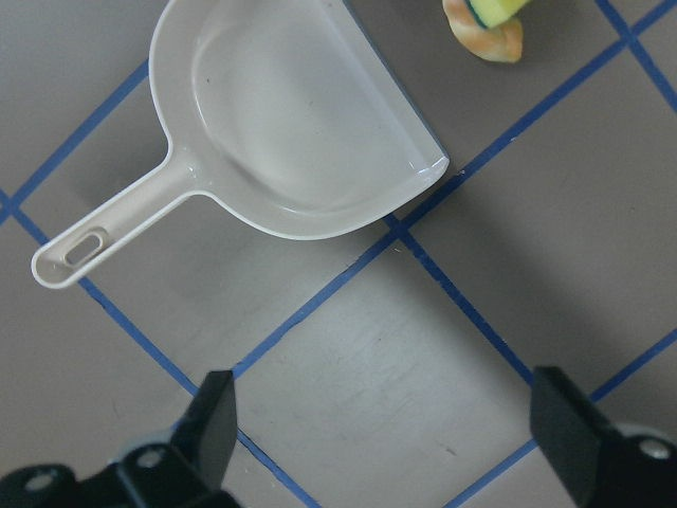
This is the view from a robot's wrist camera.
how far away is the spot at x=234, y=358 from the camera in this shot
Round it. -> It's 45 cm away.
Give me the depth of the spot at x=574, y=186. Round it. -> It's roughly 42 cm from the lens.
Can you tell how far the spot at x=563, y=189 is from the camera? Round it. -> It's 42 cm away.
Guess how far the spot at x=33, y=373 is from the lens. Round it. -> 46 cm, roughly.
